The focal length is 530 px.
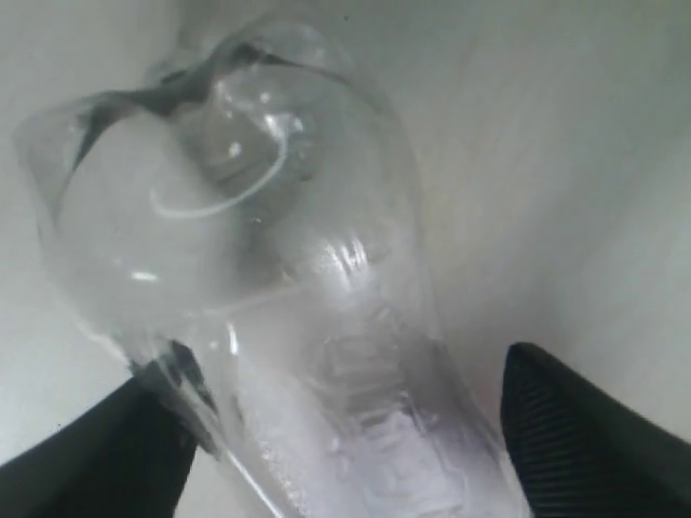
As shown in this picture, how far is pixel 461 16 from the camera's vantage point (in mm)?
120

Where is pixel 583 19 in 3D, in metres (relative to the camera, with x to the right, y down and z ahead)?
(0.056, -0.051, 0.125)

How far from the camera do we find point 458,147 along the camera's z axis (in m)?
0.132

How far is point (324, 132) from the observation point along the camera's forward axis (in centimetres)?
10.9

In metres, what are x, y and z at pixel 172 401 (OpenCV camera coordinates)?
(-0.033, 0.031, 0.103)

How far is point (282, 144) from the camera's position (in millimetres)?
105

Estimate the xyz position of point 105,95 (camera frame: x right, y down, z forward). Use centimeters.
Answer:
(-5.0, -3.0, 11.3)

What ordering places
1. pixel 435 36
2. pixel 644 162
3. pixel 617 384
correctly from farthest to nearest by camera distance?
pixel 617 384, pixel 644 162, pixel 435 36

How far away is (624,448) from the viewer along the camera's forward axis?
0.250 feet

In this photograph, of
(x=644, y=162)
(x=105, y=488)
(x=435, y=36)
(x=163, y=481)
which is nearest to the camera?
(x=105, y=488)

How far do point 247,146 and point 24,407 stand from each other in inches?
3.83

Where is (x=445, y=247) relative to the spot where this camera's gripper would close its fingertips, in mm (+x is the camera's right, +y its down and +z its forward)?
(26, -31, 23)

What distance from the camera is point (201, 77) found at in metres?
0.107

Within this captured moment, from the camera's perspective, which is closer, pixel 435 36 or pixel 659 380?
pixel 435 36

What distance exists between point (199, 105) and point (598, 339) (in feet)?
0.447

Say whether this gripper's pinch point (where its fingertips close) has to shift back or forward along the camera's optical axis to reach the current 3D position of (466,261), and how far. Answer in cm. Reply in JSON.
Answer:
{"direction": "forward", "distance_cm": 2.6}

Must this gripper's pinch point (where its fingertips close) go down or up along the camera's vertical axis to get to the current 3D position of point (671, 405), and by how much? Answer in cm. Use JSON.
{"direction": "down", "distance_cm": 2.4}

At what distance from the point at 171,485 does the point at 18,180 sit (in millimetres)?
72

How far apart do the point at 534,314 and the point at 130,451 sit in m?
0.116

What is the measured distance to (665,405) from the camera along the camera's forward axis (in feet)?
0.604

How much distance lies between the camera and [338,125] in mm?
111

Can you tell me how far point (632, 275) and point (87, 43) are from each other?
15.4 centimetres

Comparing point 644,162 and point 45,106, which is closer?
point 45,106

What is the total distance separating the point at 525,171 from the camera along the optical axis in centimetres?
13.8

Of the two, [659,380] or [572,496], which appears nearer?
[572,496]

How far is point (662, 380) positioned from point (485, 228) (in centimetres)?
9.2

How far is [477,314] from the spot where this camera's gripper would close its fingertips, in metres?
0.052
